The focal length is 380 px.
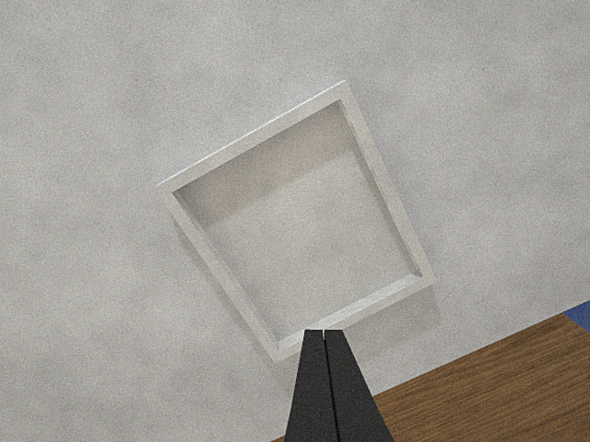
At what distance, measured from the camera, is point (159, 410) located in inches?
11.81

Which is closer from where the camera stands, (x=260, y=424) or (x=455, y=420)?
(x=260, y=424)

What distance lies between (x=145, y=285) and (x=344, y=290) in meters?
0.141

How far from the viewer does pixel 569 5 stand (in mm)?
233

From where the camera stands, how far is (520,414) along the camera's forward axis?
1440 millimetres

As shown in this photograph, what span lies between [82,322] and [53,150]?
12.1cm

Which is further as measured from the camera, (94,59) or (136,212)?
(136,212)

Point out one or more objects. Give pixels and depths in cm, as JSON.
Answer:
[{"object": "tray", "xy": [300, 223], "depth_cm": 25.8}]

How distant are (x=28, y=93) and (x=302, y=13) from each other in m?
0.165

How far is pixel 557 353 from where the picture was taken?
136.1 centimetres

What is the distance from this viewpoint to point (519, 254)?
0.937 feet

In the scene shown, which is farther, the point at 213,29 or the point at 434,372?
the point at 434,372

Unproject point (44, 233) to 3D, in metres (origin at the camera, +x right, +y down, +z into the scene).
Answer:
(-0.162, 0.008, 0.247)

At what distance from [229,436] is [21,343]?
17.3 centimetres

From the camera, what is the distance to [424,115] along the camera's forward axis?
246 millimetres

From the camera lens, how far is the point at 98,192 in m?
0.242

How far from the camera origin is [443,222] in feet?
0.891

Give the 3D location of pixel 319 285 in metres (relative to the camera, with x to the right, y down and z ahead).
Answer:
(0.018, 0.047, 0.275)
